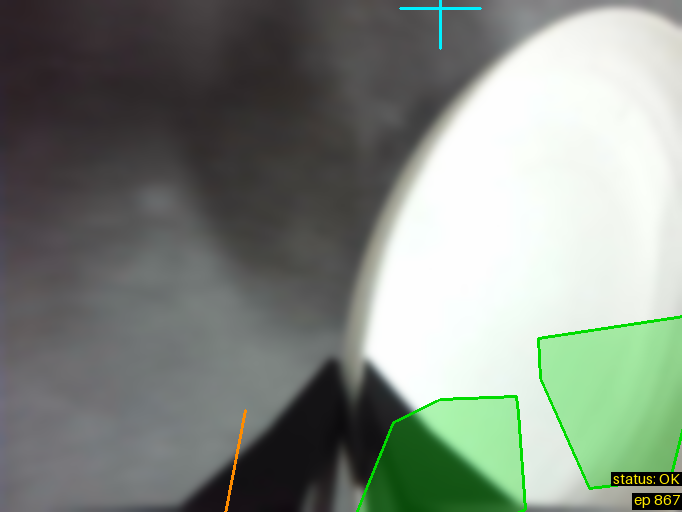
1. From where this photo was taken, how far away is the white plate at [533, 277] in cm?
17.4 cm.
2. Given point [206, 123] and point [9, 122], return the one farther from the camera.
Point [206, 123].
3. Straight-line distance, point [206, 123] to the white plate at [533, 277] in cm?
14.2 cm.
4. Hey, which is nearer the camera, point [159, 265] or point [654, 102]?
Point [654, 102].
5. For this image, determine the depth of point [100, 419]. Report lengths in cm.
19.0 cm.
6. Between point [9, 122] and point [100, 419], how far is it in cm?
11.3 cm.
